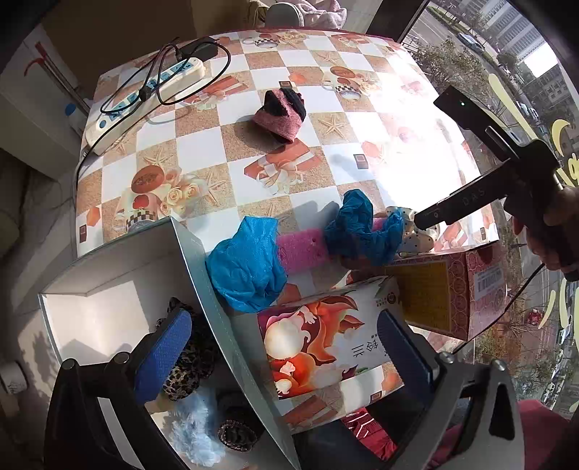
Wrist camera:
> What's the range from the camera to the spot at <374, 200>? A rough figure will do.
Roughly 292 millimetres.
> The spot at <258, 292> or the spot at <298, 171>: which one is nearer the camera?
The spot at <258, 292>.
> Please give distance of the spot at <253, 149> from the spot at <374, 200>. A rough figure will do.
Roughly 183 millimetres.
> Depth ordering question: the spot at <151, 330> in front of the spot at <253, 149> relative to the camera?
Yes.
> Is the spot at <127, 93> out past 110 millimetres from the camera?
Yes.
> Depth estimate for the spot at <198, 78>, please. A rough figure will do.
Roughly 276 millimetres.
